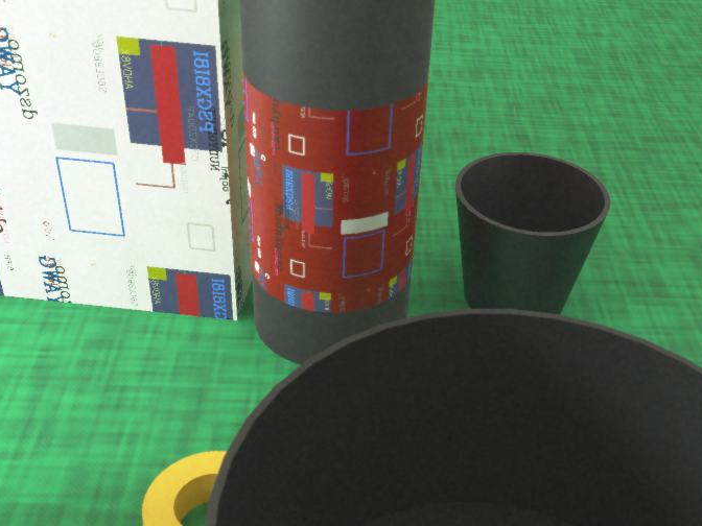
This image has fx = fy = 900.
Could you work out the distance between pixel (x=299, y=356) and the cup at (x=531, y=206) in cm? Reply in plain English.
roughly 17.0 centimeters
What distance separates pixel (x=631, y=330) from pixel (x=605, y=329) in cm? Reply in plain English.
Best guess: 18.9 centimeters.
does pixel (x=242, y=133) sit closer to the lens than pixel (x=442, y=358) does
no
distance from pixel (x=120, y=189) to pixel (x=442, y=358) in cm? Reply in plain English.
Best guess: 20.7 centimeters.
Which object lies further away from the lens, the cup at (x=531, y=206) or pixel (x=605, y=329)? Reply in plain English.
The cup at (x=531, y=206), by depth.
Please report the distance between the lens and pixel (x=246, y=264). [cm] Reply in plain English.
52.4 centimeters.
